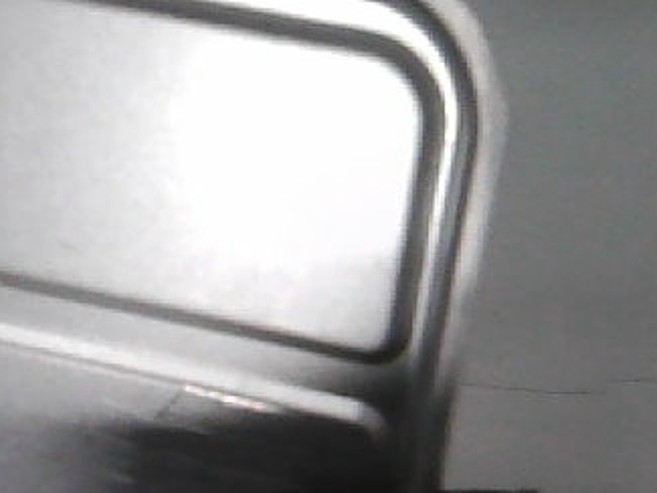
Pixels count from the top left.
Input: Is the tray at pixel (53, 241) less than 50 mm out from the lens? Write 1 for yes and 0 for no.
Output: 0
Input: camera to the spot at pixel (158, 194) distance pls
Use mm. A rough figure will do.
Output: 121
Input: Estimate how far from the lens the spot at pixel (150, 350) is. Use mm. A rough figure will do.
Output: 120
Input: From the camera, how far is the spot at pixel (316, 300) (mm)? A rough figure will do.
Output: 118
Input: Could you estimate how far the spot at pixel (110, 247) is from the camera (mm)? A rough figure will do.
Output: 118
